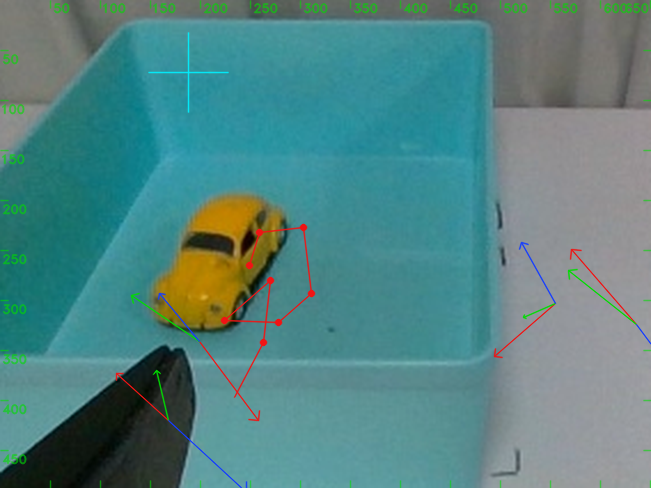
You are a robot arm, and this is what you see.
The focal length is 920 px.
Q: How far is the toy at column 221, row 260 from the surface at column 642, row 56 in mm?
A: Around 328 mm.
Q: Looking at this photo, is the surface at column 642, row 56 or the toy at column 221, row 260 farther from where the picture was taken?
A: Probably the surface at column 642, row 56.
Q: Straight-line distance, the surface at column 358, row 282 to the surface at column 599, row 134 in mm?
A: Around 252 mm, point to point.
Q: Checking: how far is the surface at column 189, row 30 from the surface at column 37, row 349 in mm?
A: Somewhere around 218 mm.
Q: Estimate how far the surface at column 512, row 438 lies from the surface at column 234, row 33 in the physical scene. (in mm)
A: Straight line: 308 mm.
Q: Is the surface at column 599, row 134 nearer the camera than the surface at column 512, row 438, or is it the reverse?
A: The surface at column 512, row 438, by the look of it.
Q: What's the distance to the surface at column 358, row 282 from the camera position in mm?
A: Its depth is about 523 mm.
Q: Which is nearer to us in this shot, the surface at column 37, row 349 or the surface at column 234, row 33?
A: the surface at column 37, row 349
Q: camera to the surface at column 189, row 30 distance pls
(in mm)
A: Close to 588 mm.
